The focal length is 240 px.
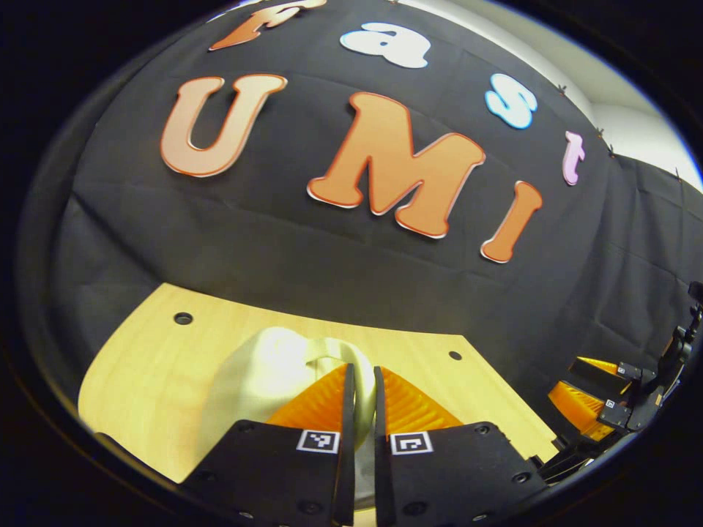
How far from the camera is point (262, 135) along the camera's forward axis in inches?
17.04

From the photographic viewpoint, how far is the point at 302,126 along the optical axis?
1.414 feet

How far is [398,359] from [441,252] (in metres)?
0.389

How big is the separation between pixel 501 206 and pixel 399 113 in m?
0.424

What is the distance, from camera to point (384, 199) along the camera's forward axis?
21.09 inches

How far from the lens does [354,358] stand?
14.2 cm

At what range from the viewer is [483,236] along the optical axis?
630 millimetres

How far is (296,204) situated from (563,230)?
966mm

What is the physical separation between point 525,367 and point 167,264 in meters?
1.554

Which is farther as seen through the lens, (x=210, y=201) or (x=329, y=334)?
(x=329, y=334)

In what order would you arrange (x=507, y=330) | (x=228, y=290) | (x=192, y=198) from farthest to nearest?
(x=507, y=330) > (x=228, y=290) > (x=192, y=198)

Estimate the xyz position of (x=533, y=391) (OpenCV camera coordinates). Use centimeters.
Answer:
(85.1, 69.4, 69.1)

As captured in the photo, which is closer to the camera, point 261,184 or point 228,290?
point 261,184

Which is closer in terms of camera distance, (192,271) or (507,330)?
(192,271)

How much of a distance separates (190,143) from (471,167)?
2.374 ft

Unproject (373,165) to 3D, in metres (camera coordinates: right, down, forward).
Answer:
(0.048, -0.253, 0.491)

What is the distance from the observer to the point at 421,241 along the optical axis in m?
0.614

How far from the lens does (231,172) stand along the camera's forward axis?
0.470 metres

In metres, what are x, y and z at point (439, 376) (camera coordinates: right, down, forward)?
(0.263, 0.390, 0.598)

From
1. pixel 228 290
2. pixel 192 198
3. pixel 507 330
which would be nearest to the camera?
pixel 192 198

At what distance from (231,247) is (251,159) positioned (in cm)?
26.5

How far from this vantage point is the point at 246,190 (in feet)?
1.634

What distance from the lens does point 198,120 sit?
1.245 feet
